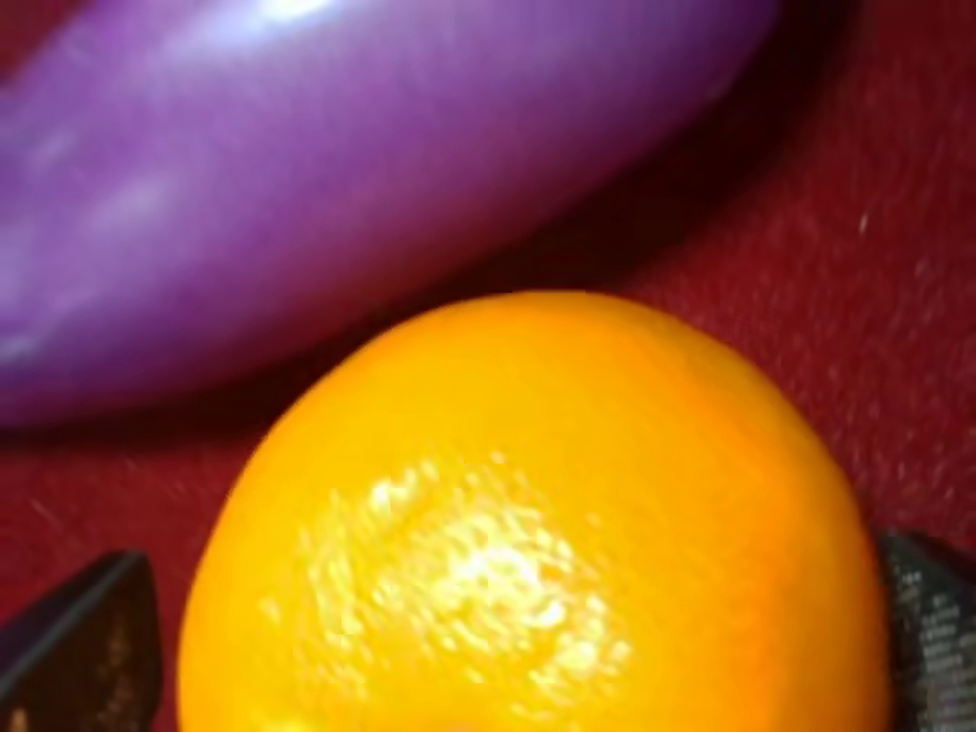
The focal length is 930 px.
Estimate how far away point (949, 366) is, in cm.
13.1
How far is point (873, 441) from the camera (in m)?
0.134
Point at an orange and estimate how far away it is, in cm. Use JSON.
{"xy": [546, 514], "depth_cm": 7.5}
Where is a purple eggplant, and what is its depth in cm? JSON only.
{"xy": [235, 174], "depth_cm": 10.0}
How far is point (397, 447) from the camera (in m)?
0.080
